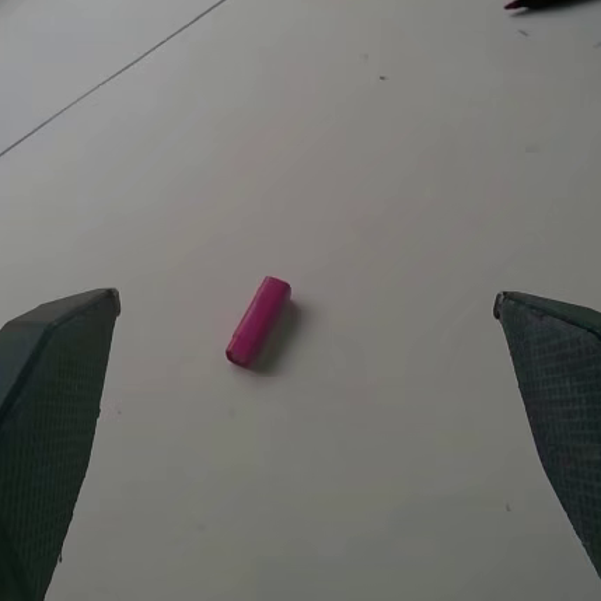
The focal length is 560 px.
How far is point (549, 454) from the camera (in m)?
0.086
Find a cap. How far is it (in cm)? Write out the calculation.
Position in the image: (258, 320)
Opposite edges: (235, 364), (281, 281)
Size in the image = sqrt((281 - 235)^2 + (364 - 281)^2) = 95 px
Physical size ≈ 3.5 cm
Depth = focal length * physical size / size in the image = 560 * 3.5 / 95 = 20.6 cm
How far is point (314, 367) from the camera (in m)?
0.185
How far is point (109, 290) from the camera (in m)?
0.099
